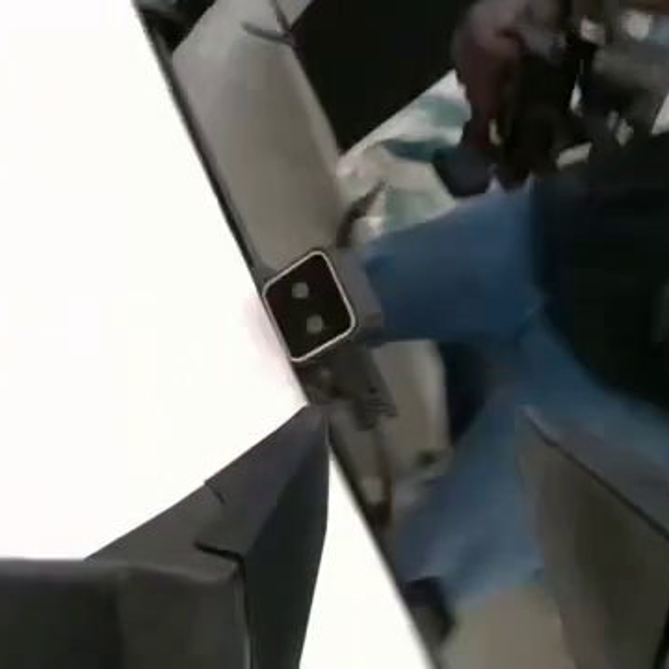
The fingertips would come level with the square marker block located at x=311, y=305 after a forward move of 18.3 centimeters.
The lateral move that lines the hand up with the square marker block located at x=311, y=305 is 4.0 centimeters to the left.
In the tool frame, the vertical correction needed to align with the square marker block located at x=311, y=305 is 2.8 centimeters down.
